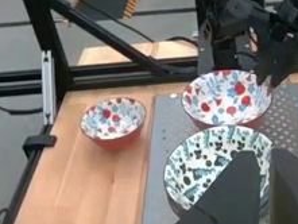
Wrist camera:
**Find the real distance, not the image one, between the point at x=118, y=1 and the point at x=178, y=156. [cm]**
~301.2 cm

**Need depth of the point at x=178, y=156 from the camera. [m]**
I'd estimate 0.477 m.

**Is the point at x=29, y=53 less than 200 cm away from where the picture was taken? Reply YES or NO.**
NO

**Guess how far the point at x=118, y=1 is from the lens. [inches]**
It's 131.8 in away.

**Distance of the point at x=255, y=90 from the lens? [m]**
Looks like 0.627 m.

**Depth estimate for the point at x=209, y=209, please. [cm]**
Roughly 7.5 cm from the viewpoint.

